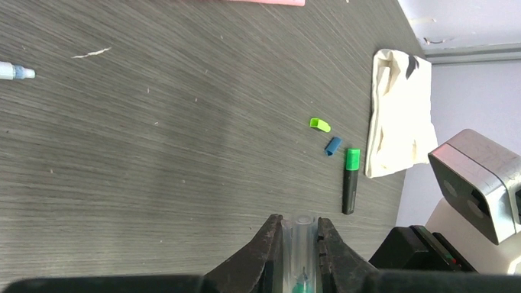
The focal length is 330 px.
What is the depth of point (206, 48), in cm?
28.2
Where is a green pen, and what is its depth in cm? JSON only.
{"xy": [351, 172], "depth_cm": 51.1}
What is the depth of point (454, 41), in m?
0.737
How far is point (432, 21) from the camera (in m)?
0.683
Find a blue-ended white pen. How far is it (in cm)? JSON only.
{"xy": [7, 74], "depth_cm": 17.5}
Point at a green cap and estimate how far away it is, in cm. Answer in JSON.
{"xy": [351, 152], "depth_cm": 50.4}
